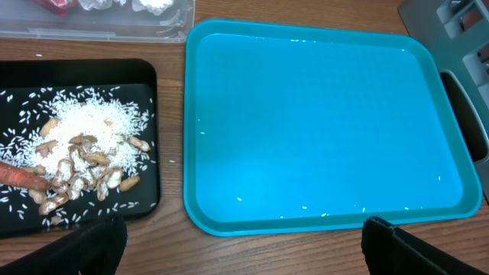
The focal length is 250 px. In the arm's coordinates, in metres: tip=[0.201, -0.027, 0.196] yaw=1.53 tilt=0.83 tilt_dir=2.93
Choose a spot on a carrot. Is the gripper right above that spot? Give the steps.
Carrot: pixel (16, 178)
Where the gripper would land: (212, 228)
Error right in the picture ≈ -0.197 m
Error up in the picture ≈ 0.044 m
Picture right, in the arm's axes = (cos(yaw), sin(yaw)) = (cos(1.53), sin(1.53)) = (0.041, 0.999)
Picture up, in the arm's axes = (-sin(yaw), cos(yaw)) = (-0.999, 0.041)
Move = error right × picture right + error up × picture up = -0.197 × (0.041, 0.999) + 0.044 × (-0.999, 0.041) = (-0.052, -0.195) m
New position = tip + move = (0.201, -0.027) + (-0.052, -0.195) = (0.149, -0.222) m
Distance to move = √((-0.052)² + (-0.195)²) = 0.202 m
Lined up (within 0.02 m)? 0.202 ≥ 0.02, so no
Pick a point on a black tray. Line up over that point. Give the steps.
Black tray: pixel (104, 73)
Where the gripper would land: (212, 228)
Error right in the picture ≈ -0.142 m
Error up in the picture ≈ 0.176 m
Picture right, in the arm's axes = (cos(yaw), sin(yaw)) = (cos(1.53), sin(1.53)) = (0.041, 0.999)
Picture up, in the arm's axes = (-sin(yaw), cos(yaw)) = (-0.999, 0.041)
Move = error right × picture right + error up × picture up = -0.142 × (0.041, 0.999) + 0.176 × (-0.999, 0.041) = (-0.182, -0.135) m
New position = tip + move = (0.201, -0.027) + (-0.182, -0.135) = (0.019, -0.162) m
Distance to move = √((-0.182)² + (-0.135)²) = 0.227 m
Lined up before moving (within 0.02 m)? 0.227 ≥ 0.02, so no
